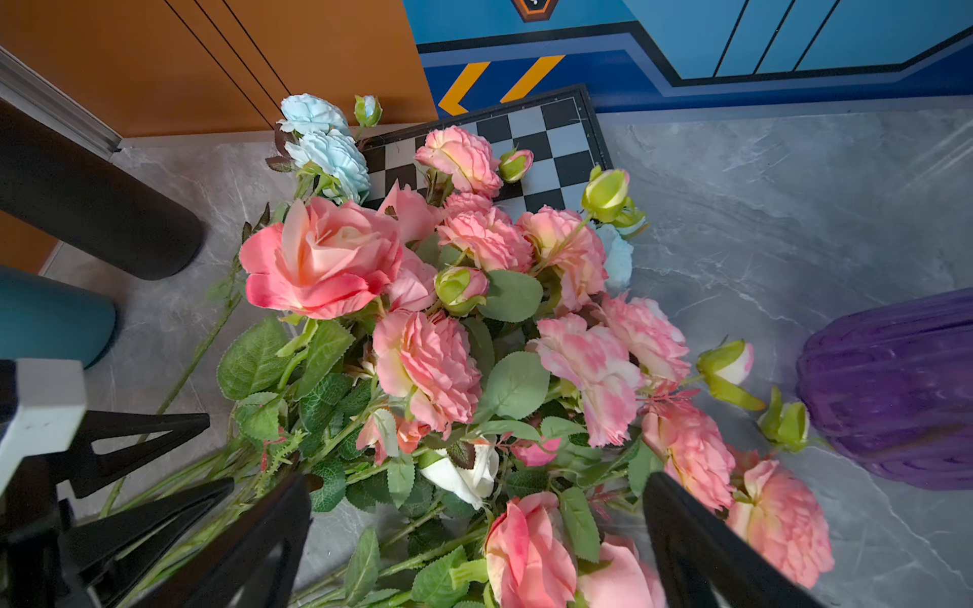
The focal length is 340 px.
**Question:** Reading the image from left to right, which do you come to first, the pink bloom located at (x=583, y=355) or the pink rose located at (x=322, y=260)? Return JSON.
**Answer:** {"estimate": "the pink rose"}

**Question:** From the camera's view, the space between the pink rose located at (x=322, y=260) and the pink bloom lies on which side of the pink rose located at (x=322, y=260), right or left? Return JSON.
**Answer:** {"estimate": "right"}

